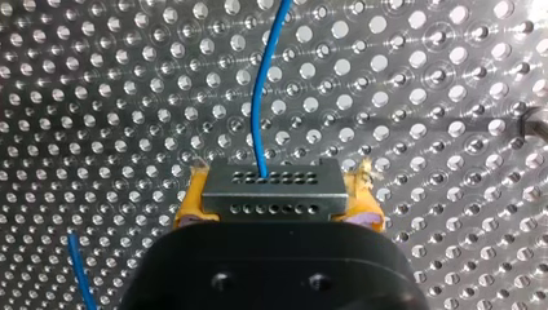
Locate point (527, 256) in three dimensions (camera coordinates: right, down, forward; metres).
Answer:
(0.153, 0.058, 0.233)

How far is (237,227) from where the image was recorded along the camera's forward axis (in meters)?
0.086

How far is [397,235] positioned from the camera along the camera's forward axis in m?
0.249

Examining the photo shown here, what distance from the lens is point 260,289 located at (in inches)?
2.79

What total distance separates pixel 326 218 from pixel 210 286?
2.17 inches

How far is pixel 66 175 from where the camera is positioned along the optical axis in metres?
0.306

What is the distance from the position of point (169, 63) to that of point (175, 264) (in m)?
0.195

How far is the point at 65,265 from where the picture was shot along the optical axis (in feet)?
1.117

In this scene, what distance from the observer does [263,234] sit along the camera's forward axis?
8.4 cm

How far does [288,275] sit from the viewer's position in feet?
0.242

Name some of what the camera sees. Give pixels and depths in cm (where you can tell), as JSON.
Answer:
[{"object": "blue cable", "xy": [260, 84]}, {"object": "dark grey connector", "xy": [272, 182], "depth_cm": 12.3}]

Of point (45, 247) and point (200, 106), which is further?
point (45, 247)

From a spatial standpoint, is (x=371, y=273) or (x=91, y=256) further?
(x=91, y=256)

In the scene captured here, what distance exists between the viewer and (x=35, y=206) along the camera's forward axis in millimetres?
323

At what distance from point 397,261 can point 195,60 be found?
0.643 ft

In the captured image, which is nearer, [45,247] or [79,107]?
[79,107]

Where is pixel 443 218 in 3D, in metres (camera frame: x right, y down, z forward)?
(0.105, 0.036, 0.238)
